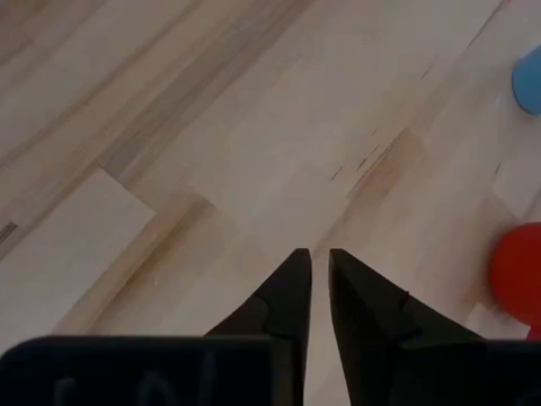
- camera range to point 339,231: 25.4 centimeters
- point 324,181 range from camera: 25.3 centimeters
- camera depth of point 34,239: 20.5 centimeters
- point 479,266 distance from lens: 28.5 centimeters
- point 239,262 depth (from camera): 23.5 centimeters
